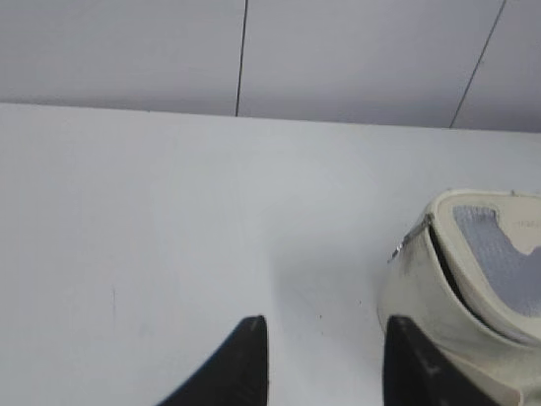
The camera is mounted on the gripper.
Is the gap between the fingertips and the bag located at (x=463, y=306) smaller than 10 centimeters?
no
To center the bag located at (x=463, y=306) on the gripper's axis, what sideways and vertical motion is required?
10.0 centimeters right; 10.4 centimeters down
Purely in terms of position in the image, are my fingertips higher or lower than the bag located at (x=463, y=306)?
lower
